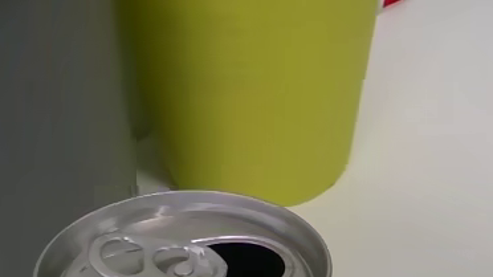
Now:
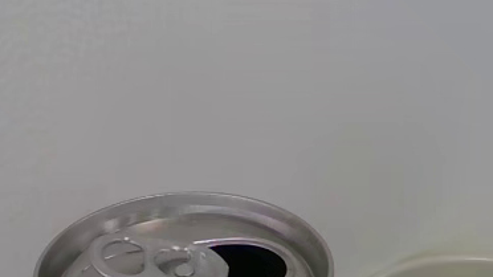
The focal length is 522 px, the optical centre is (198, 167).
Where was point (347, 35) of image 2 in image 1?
out of view
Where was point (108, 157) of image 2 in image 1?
out of view
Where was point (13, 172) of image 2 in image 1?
out of view
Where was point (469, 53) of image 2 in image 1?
out of view
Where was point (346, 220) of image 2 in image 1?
out of view
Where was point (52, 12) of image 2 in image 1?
out of view
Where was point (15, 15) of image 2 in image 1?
out of view
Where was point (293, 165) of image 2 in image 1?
out of view
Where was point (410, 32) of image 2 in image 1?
out of view
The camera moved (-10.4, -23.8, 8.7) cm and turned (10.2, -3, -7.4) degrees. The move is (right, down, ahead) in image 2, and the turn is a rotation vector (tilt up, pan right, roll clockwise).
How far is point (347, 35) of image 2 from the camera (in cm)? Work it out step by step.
Match in image 1: out of view, so can't triangulate
Estimated depth ≈ 24.3 cm
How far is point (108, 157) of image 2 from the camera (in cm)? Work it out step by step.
Match in image 1: out of view, so can't triangulate
Estimated depth ≈ 19.9 cm
